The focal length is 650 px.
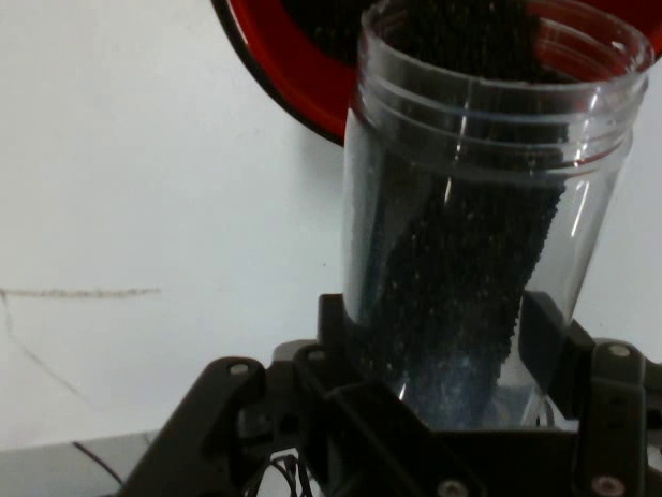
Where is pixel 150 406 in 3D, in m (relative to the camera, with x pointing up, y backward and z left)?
(-0.097, -0.403, 0.111)

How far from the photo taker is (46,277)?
0.326 meters

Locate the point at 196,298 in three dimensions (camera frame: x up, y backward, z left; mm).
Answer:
(-27, -352, 73)

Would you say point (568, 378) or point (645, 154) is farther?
point (645, 154)

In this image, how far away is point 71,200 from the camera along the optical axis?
300 mm

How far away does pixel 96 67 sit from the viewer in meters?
0.261

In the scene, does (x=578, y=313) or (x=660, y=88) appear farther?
(x=578, y=313)

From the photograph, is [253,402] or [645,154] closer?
[253,402]

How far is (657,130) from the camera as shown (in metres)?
0.329

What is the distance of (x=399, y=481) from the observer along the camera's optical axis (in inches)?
3.75

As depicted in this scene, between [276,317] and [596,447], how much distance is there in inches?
10.85

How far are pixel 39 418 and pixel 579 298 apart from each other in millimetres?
338

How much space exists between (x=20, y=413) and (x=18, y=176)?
0.171 m

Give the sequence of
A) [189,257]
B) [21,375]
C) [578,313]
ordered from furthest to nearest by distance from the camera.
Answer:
[578,313], [21,375], [189,257]

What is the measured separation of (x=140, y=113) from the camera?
27.7 cm

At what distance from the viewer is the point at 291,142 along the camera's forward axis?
29.9 cm

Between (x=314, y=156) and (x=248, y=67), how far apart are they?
10.5 cm

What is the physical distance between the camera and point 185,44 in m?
0.261

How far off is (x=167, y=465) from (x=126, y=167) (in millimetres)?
210

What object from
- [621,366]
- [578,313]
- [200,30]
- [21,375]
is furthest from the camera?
[578,313]

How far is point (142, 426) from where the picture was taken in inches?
16.25

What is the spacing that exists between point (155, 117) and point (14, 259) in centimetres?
10.5

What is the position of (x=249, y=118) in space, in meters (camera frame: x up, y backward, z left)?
(0.058, -0.288, 0.036)
